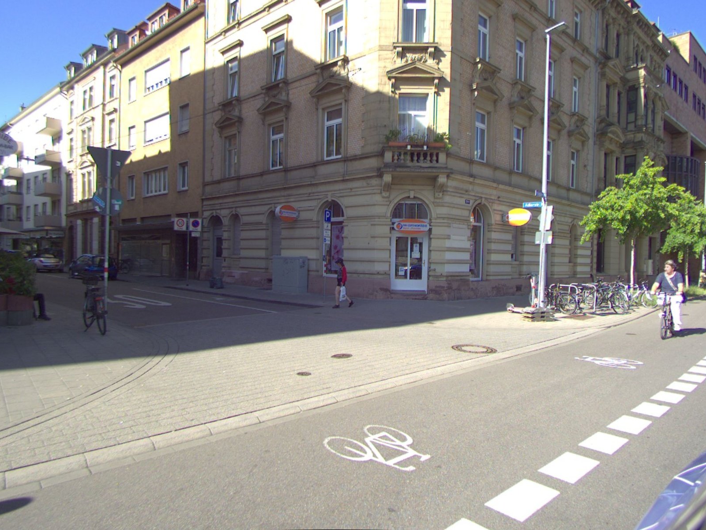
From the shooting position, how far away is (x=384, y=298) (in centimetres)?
1587

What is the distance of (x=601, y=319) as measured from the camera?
12.4 meters

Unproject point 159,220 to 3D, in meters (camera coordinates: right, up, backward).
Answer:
(-12.19, 2.72, -27.05)

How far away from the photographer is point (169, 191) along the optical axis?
84.9ft

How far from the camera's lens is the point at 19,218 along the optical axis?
46.1 meters

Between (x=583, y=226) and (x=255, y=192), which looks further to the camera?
(x=583, y=226)

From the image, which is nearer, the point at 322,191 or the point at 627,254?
the point at 322,191

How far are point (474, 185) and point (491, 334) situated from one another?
9125mm

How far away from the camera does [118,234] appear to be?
30.4 meters

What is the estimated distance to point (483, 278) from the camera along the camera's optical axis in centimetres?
1831

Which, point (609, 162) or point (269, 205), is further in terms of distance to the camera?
point (609, 162)

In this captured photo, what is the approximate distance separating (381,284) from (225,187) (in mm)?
10775

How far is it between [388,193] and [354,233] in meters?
1.99

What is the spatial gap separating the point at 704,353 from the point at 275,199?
52.3 ft

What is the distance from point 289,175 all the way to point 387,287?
22.5 ft

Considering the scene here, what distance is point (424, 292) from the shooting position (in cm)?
1661

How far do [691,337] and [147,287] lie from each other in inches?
789

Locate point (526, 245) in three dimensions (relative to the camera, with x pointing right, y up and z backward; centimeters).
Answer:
(789, 84, -2023)

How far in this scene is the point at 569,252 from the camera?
908 inches

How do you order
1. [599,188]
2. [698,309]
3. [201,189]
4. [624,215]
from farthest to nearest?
[599,188]
[201,189]
[624,215]
[698,309]

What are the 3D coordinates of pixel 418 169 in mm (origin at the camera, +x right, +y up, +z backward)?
(2276, 3200, -15318)

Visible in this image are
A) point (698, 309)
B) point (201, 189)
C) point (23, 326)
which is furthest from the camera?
point (201, 189)

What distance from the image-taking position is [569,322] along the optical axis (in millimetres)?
11655
